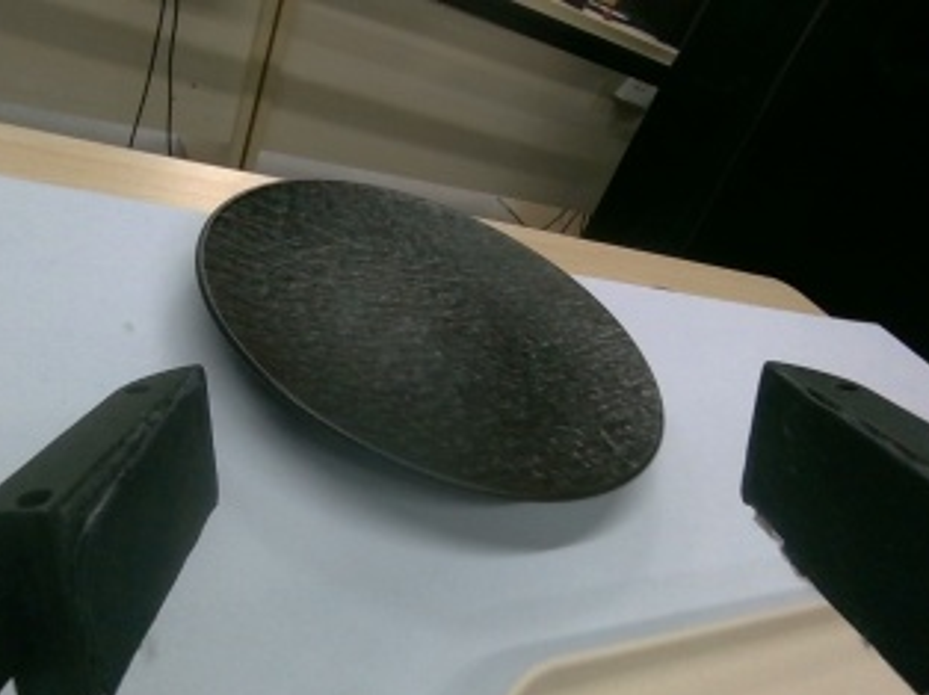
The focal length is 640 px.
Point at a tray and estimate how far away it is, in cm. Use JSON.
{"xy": [678, 666], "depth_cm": 19.6}
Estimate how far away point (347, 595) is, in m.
0.182
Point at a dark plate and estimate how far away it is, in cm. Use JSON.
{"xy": [427, 335], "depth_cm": 28.3}
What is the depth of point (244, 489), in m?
0.196
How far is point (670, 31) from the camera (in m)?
1.707
